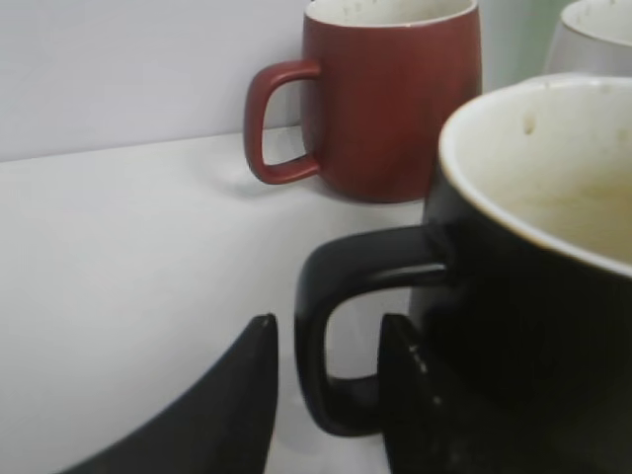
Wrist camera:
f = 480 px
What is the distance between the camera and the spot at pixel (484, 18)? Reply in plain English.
Roughly 30.5 centimetres from the viewpoint.
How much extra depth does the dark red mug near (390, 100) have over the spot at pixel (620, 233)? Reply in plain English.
7.3 centimetres, approximately.
